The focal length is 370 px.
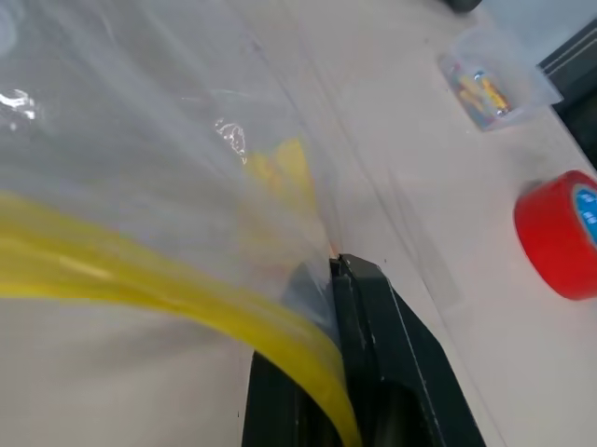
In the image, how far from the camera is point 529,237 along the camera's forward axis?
30.8 centimetres

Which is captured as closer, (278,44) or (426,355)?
(426,355)

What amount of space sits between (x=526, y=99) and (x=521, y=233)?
197 mm

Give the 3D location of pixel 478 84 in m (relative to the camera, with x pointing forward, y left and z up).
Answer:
(0.382, -0.193, 0.150)

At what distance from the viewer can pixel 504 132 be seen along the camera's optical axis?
15.09 inches

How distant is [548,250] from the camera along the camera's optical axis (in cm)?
29.7

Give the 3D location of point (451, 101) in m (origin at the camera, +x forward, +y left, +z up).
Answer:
(0.362, -0.155, 0.124)

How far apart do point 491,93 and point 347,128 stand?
220 millimetres

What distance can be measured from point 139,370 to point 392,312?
11.4cm

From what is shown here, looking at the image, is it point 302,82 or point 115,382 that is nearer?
point 115,382

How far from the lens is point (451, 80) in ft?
1.220

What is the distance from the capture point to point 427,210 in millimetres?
269

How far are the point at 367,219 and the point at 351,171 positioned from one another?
36 millimetres

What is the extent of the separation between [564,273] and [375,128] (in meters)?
0.194

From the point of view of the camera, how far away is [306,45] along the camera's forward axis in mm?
288

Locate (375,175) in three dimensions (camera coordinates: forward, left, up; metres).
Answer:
(0.259, -0.057, 0.036)

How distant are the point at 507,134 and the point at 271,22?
273 millimetres

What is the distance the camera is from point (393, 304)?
0.071 metres

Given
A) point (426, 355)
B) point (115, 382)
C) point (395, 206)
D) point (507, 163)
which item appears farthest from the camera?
point (507, 163)

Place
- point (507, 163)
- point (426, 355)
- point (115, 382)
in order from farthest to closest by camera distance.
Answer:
point (507, 163)
point (115, 382)
point (426, 355)

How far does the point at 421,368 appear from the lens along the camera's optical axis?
6.0cm

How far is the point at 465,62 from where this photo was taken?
1.274 feet

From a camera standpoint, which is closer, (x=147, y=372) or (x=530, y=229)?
(x=147, y=372)
